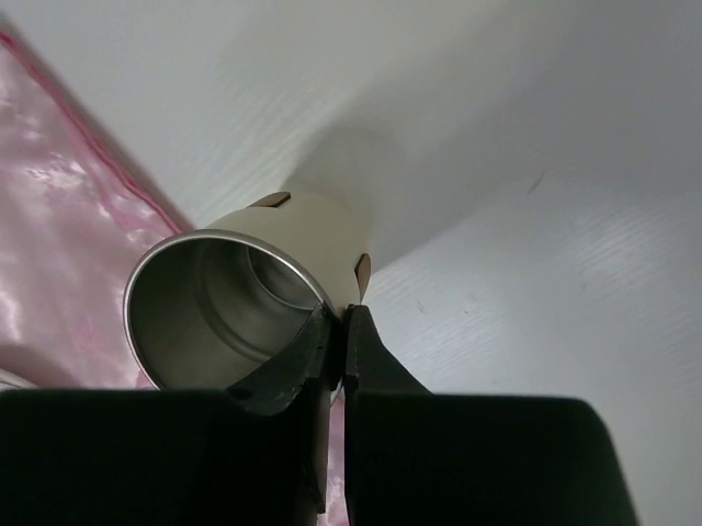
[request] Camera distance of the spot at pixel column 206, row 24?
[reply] 20.4 cm
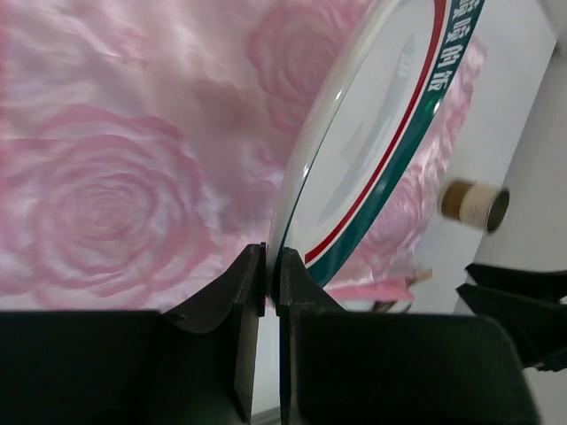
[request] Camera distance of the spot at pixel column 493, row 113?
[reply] 59.9 cm
